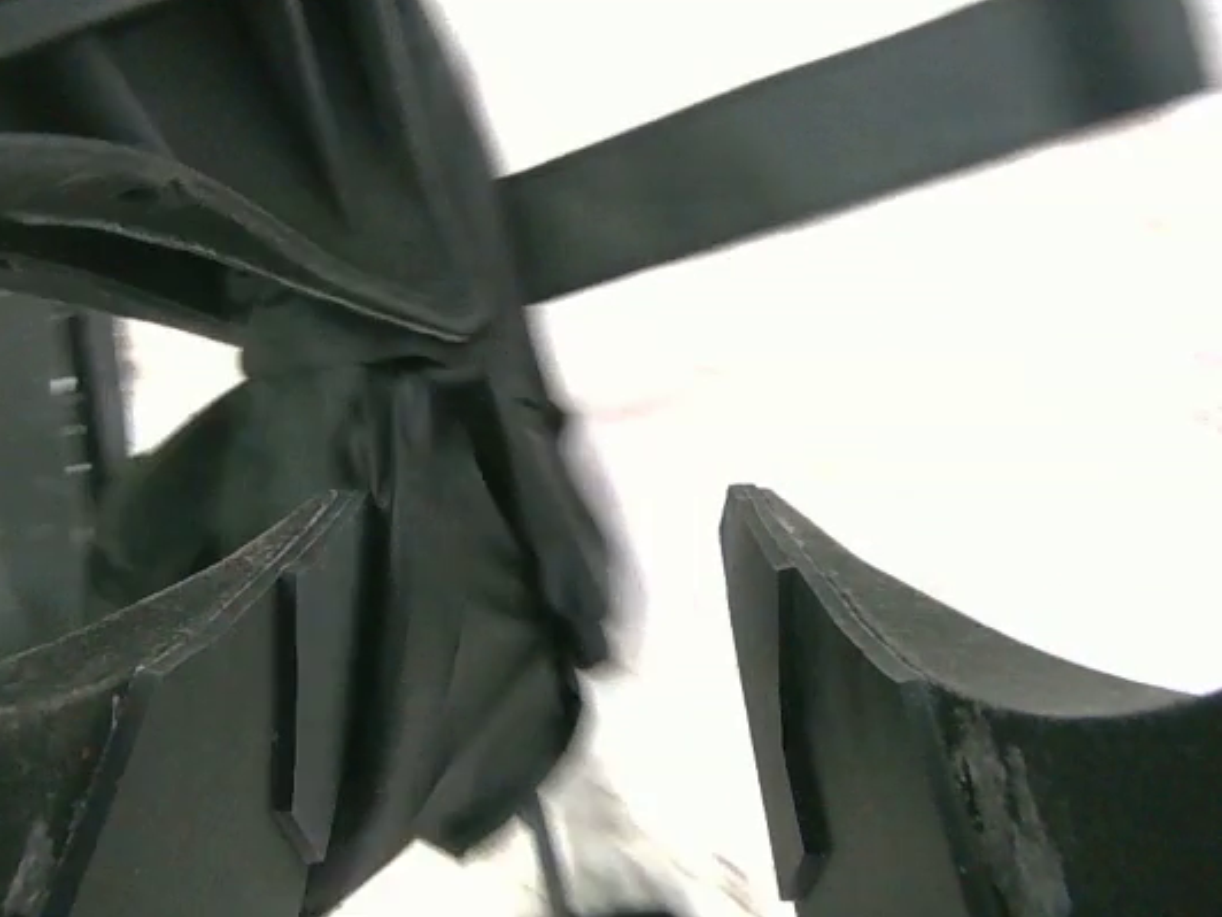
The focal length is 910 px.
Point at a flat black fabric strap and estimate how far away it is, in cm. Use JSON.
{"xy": [860, 93], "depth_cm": 18.1}
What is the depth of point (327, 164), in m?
0.161
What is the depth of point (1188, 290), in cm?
16.5
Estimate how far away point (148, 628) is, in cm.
8.8
